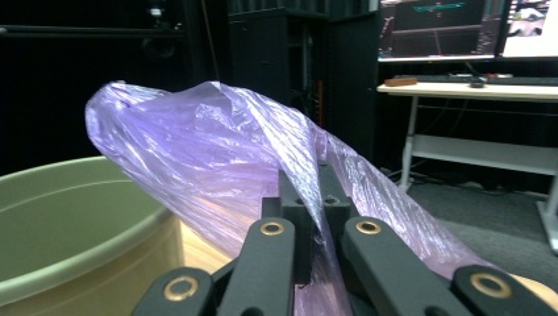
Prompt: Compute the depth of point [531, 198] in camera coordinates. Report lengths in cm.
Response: 173.7 centimeters

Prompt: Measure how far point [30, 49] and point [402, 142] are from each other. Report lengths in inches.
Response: 77.7 inches

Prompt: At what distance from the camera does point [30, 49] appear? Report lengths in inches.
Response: 41.9 inches

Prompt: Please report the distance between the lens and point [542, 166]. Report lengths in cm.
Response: 152.6 centimeters

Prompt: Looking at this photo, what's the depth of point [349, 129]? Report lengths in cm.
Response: 193.2 centimeters

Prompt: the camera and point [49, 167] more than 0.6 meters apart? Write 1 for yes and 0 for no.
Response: 0

